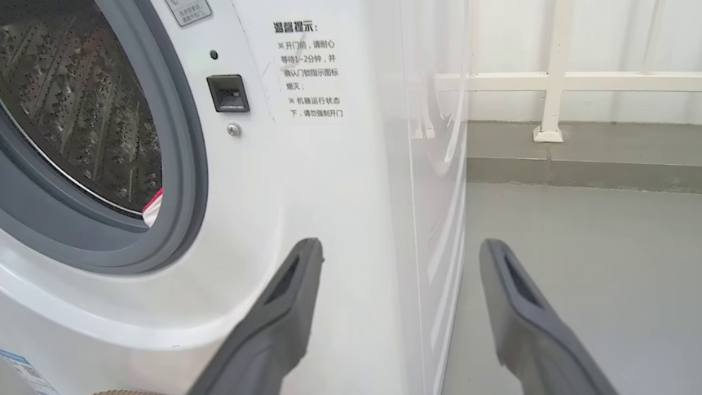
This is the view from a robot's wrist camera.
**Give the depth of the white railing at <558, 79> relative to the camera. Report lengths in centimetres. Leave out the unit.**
99.9

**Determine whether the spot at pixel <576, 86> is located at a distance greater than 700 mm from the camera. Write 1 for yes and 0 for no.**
1

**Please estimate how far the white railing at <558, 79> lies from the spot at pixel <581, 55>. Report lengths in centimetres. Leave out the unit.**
11.1

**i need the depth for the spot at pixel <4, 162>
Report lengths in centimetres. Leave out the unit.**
44.1

